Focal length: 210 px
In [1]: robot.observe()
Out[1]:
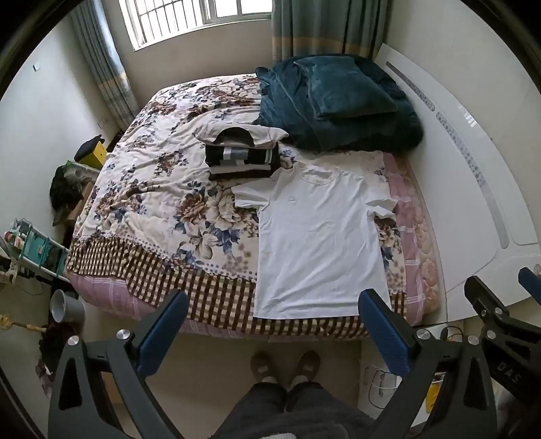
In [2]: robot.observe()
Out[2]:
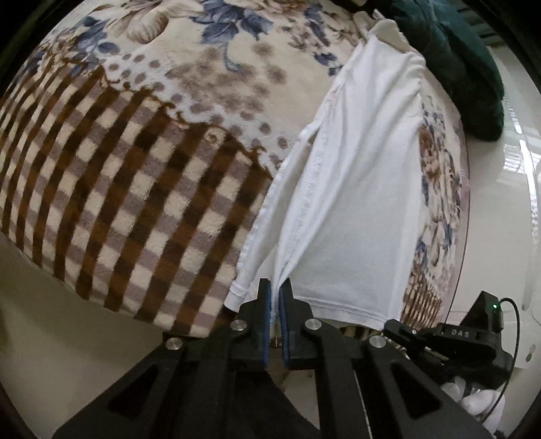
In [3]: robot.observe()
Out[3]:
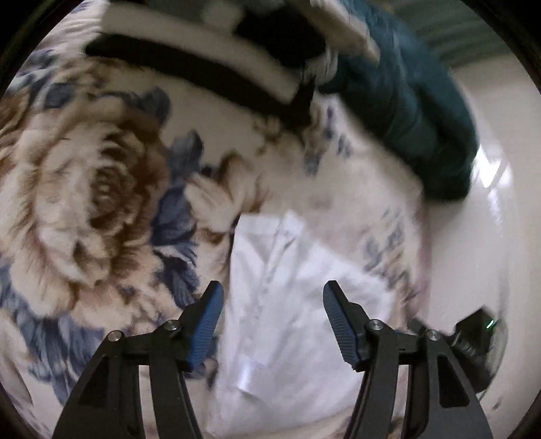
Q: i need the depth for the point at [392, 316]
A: ~15.1 inches
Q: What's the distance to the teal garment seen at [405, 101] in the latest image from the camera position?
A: ~11.6 inches
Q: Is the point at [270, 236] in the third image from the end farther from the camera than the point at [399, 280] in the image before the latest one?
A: yes
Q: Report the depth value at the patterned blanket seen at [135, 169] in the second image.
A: ~4.2 inches
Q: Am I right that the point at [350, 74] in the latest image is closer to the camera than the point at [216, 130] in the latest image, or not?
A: no
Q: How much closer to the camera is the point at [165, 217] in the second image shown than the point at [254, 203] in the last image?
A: 4.4 inches
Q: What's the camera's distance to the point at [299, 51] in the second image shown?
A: ~5.4 inches
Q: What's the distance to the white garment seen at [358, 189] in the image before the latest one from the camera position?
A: ~7.0 inches
